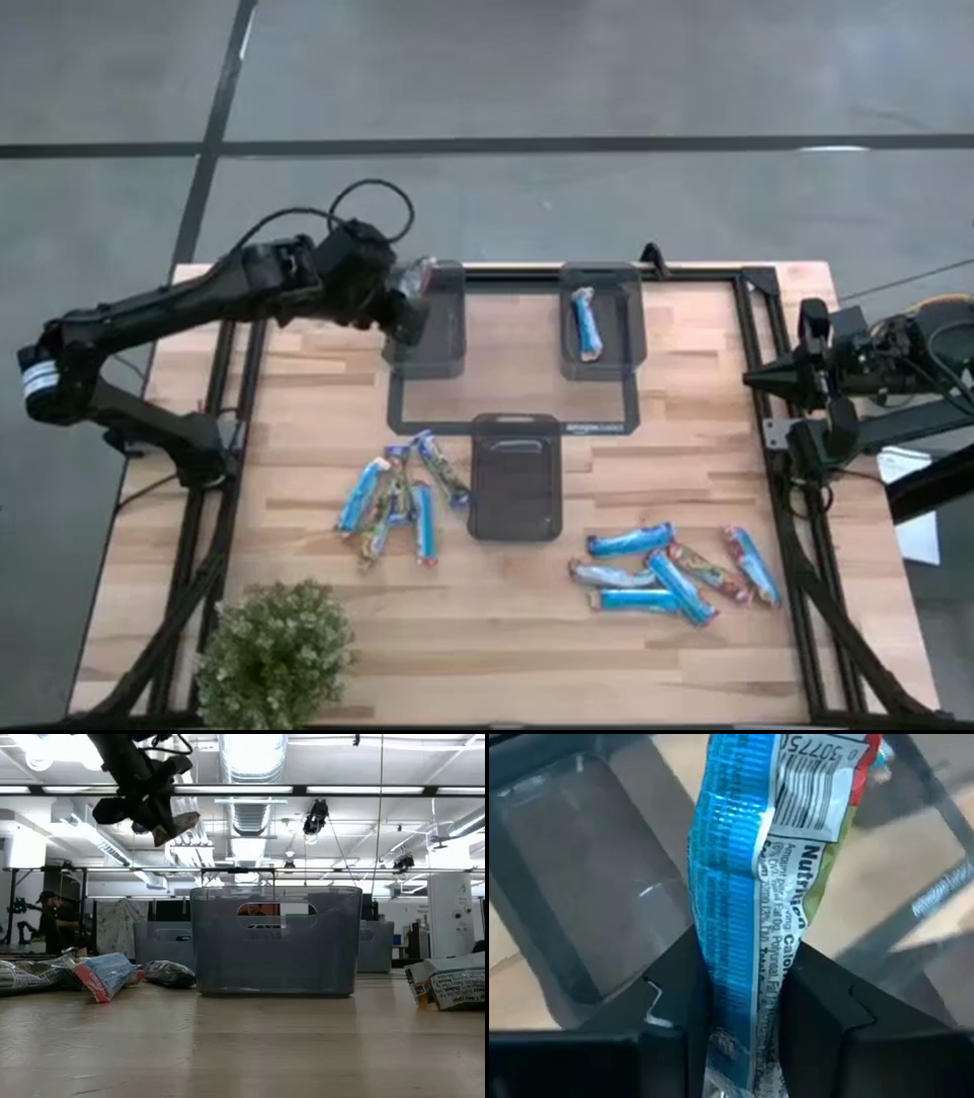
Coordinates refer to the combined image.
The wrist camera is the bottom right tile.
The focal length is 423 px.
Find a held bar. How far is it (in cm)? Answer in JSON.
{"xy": [791, 785], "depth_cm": 6.7}
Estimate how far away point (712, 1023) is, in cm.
8.1
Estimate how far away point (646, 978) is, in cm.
7.5
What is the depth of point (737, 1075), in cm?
8.2
